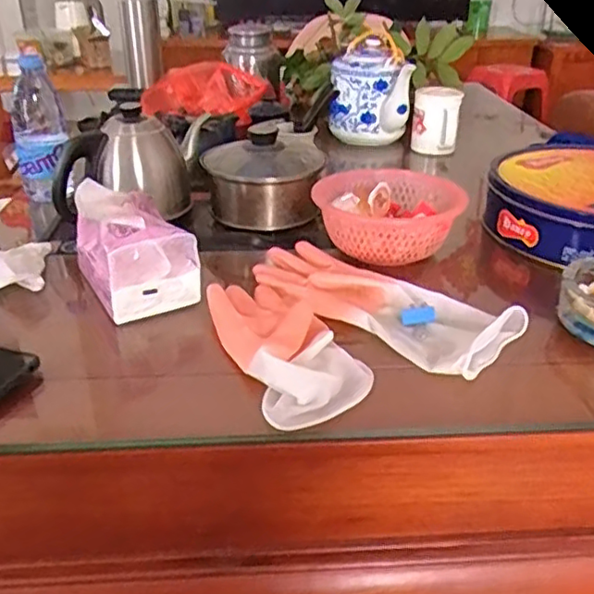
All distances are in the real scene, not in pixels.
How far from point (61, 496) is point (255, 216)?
0.431 metres

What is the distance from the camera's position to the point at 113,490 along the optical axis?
527mm

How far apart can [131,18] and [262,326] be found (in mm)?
1148

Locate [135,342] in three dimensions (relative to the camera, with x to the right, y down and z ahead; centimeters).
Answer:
(-16.7, 4.7, 65.0)

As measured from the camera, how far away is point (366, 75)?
1095 mm

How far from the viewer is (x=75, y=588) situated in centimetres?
56.5

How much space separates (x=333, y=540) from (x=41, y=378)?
11.94 inches

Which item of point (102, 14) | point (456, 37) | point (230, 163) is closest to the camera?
point (230, 163)

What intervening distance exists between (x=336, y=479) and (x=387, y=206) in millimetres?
401

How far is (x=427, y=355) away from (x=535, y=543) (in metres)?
0.204

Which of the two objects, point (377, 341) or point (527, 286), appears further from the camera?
point (527, 286)

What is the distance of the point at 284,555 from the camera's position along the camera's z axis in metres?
0.575

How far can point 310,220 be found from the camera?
86.9cm

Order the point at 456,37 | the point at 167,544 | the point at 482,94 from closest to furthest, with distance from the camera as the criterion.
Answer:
the point at 167,544, the point at 456,37, the point at 482,94

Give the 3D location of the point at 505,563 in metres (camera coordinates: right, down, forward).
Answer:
(0.196, 0.251, 0.593)

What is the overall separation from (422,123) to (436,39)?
277 millimetres

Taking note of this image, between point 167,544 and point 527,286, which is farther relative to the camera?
point 527,286

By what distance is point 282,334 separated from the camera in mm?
571

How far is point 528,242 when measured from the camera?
29.71 inches

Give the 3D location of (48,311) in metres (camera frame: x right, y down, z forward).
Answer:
(-0.275, 0.016, 0.697)

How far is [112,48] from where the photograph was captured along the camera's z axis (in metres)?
2.445

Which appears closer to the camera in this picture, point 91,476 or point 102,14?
point 91,476

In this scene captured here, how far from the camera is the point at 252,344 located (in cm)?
57.5
